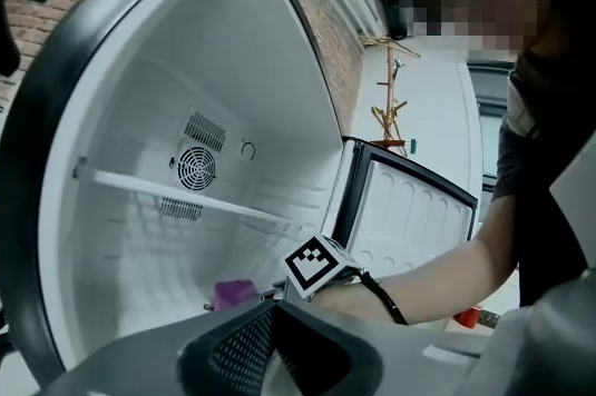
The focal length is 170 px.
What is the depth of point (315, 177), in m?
0.36
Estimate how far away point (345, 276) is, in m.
0.19
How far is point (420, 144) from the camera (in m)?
1.00
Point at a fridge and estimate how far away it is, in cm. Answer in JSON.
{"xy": [142, 250], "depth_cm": 24.5}
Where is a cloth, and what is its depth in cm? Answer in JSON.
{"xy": [235, 294], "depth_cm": 28.8}
